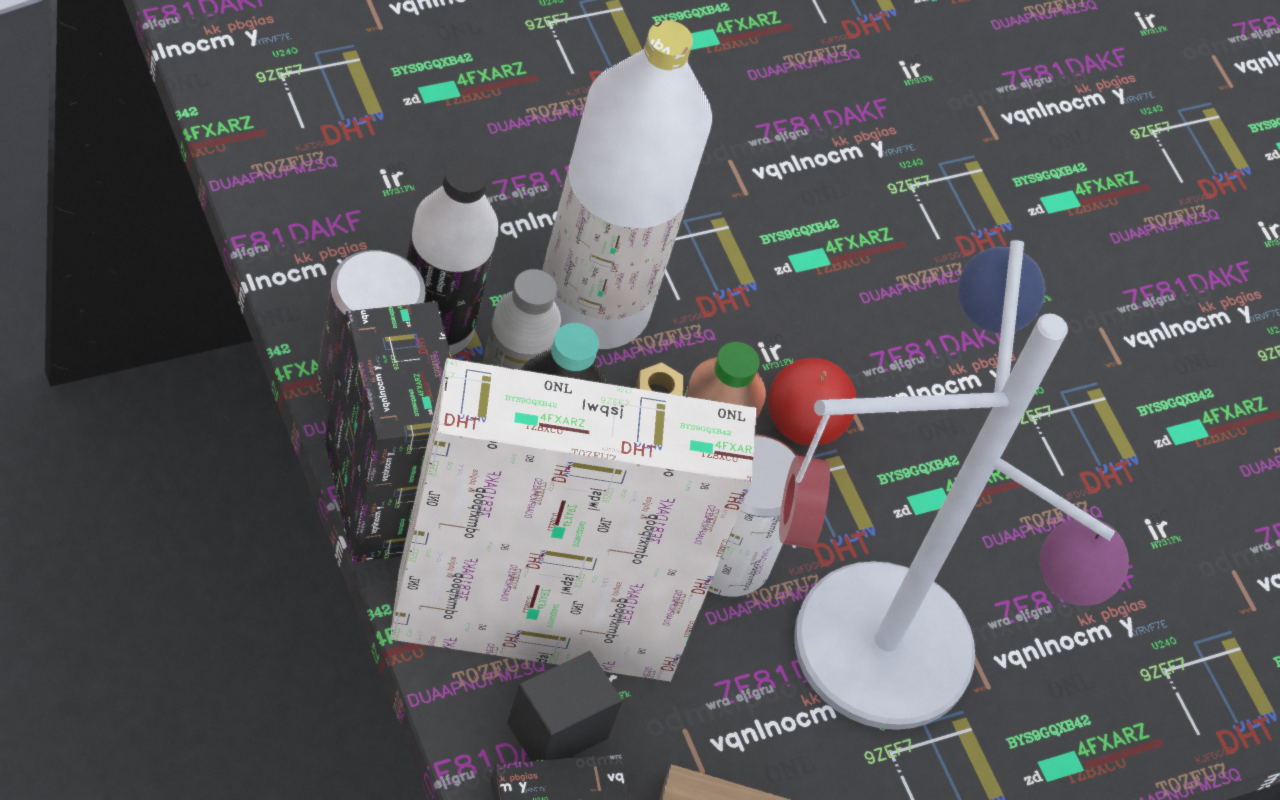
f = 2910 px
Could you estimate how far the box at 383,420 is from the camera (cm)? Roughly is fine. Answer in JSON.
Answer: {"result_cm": 191}
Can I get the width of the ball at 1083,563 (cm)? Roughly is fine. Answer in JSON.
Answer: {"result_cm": 6}
